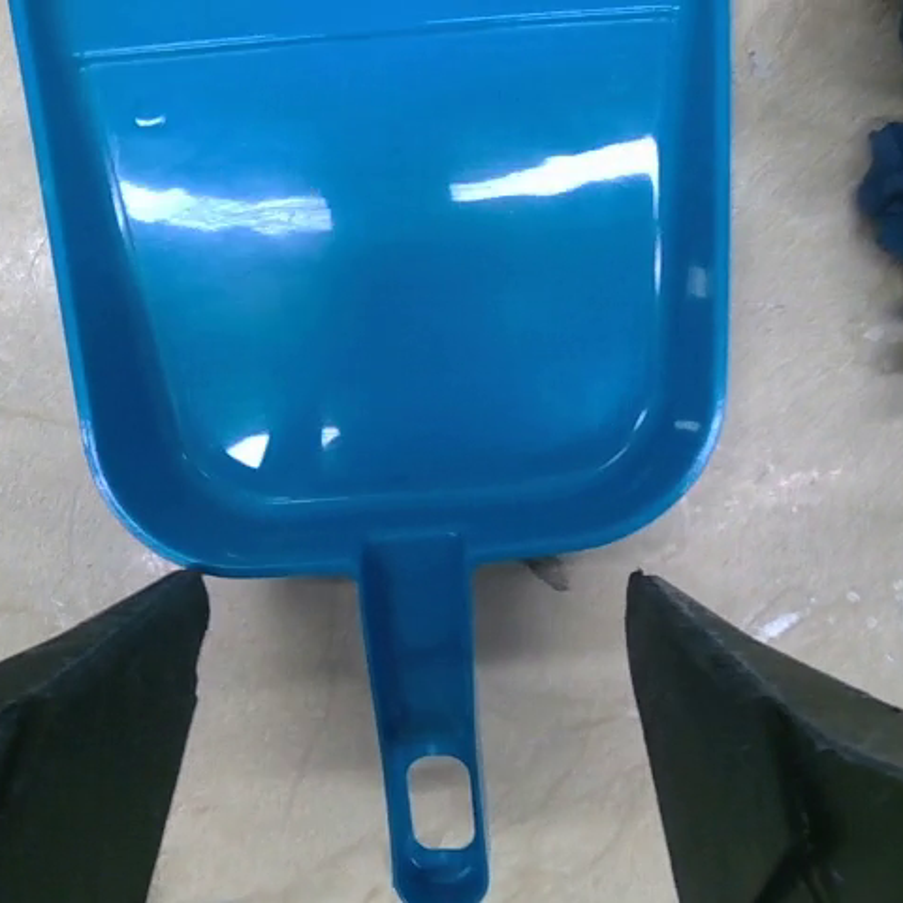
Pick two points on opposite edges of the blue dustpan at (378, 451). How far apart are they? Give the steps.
Physical size ≈ 11.2 cm
Edge pixels: (89, 451), (708, 451)
Size in the image = 708 - 89 = 619 px
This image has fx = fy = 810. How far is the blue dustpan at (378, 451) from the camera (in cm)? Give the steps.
Depth = focal length · physical size / size in the image = 810 · 11.2 / 619 = 14.7 cm
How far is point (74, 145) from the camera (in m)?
0.145
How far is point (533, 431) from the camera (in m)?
0.163
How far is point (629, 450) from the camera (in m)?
0.163
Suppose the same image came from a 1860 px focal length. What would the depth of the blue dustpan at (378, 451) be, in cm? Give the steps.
Depth = focal length · physical size / size in the image = 1860 · 11.2 / 619 = 33.7 cm
